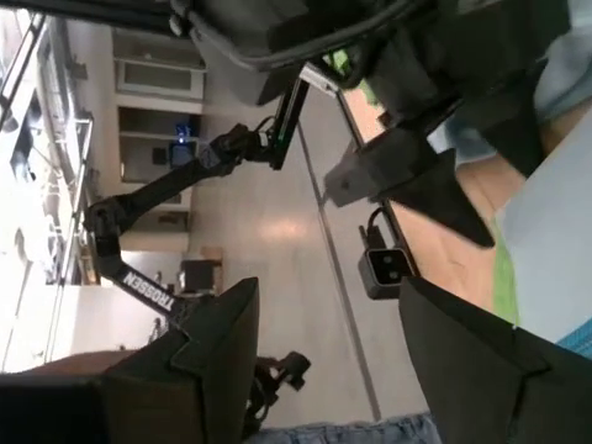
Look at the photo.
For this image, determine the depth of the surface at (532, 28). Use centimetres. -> It's roughly 18.6 cm from the lens.
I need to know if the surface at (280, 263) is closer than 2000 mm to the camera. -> no
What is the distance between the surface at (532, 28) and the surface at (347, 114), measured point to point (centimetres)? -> That's roughly 39.2 cm.
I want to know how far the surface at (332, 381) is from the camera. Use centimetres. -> Its depth is about 257.5 cm.
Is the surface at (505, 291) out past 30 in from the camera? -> no
